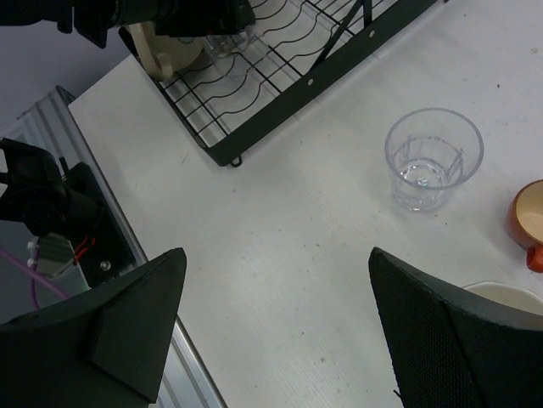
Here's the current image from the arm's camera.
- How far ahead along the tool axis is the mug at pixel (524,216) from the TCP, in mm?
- 116 millimeters
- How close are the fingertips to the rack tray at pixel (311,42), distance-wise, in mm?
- 410 millimeters
